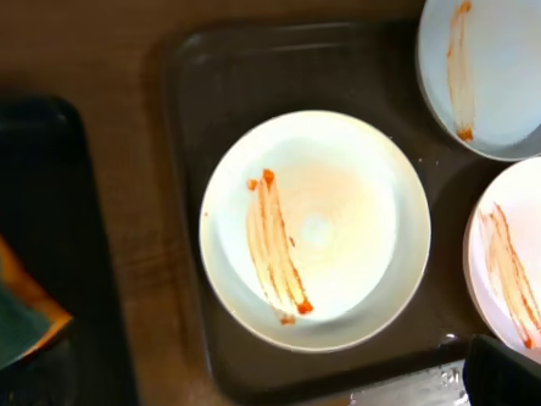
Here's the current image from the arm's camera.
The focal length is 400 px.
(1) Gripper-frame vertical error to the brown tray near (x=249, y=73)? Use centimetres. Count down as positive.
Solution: -3.7
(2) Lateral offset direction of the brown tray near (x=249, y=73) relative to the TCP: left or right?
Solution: left
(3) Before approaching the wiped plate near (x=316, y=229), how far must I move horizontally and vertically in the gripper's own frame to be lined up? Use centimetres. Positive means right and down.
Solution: (+3.6, +8.0)
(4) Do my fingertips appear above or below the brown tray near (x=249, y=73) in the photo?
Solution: below
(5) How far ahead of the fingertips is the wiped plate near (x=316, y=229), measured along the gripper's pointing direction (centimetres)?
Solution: 22.2
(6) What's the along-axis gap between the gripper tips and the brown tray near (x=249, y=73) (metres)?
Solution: 0.272
